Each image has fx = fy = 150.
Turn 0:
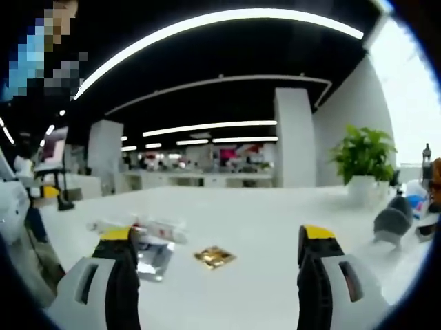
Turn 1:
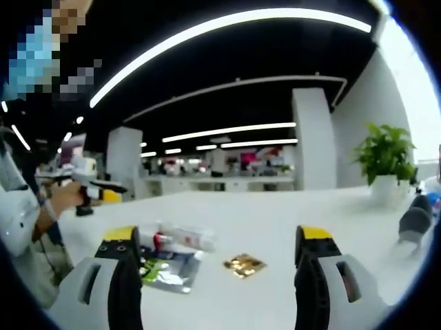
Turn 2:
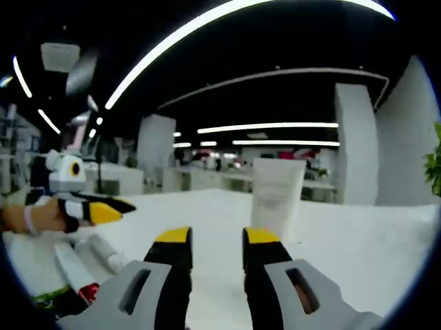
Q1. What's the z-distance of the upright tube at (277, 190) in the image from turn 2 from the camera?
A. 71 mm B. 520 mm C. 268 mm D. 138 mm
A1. D. 138 mm

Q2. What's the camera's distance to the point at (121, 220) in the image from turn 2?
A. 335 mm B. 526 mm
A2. A. 335 mm

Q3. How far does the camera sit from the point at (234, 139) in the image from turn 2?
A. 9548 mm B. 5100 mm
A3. B. 5100 mm

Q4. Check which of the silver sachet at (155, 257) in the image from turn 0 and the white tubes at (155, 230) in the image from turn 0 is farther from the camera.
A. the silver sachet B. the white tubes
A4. B. the white tubes

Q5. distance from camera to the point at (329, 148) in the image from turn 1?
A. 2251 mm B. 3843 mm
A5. A. 2251 mm

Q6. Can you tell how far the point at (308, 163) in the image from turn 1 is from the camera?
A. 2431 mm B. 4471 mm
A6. A. 2431 mm

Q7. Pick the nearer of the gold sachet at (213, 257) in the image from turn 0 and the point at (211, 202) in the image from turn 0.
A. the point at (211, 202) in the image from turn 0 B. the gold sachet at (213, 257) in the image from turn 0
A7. B. the gold sachet at (213, 257) in the image from turn 0

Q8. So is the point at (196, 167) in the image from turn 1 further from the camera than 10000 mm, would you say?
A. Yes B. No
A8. B. No

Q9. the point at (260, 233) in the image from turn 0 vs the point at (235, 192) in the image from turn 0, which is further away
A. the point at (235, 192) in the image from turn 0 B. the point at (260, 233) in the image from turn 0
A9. A. the point at (235, 192) in the image from turn 0

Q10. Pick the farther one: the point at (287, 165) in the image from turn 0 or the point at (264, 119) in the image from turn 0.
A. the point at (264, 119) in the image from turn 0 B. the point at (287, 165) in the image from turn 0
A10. A. the point at (264, 119) in the image from turn 0

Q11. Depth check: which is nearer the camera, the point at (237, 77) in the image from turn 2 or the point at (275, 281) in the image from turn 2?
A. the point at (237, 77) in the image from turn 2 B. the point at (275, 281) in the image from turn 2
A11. B. the point at (275, 281) in the image from turn 2

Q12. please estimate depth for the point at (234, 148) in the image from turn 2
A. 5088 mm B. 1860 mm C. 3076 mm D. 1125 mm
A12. A. 5088 mm

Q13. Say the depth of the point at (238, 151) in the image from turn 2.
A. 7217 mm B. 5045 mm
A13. B. 5045 mm

